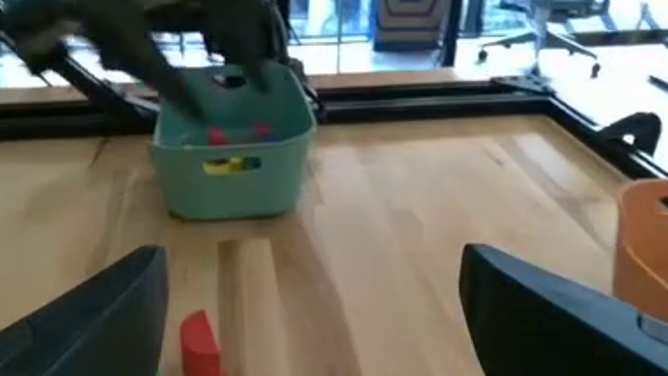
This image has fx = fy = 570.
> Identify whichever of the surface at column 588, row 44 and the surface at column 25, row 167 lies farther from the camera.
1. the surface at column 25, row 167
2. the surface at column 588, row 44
2
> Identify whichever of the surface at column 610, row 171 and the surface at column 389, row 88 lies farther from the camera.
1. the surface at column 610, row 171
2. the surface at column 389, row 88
2
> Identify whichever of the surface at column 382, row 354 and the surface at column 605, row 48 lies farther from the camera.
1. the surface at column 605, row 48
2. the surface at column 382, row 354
1
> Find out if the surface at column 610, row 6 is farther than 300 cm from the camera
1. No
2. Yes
2
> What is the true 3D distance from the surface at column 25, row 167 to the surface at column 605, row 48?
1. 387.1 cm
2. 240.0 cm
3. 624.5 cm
1
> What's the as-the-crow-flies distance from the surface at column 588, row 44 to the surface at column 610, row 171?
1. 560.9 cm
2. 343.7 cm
2
